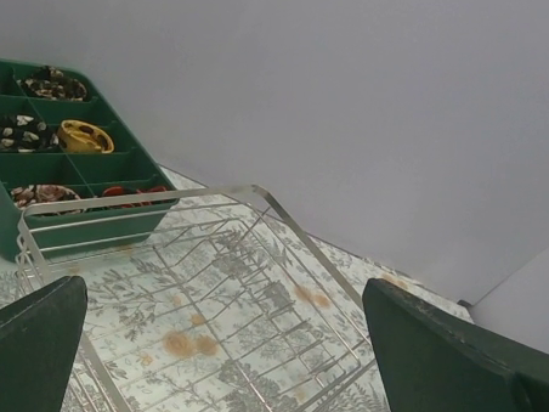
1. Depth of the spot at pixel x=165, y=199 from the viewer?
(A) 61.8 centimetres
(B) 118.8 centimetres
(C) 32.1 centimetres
A
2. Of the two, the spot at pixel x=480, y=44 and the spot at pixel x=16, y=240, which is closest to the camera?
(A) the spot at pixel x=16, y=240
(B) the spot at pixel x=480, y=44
A
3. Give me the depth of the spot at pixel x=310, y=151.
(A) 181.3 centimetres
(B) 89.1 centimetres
B
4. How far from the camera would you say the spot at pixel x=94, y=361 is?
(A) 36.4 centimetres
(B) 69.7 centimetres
A
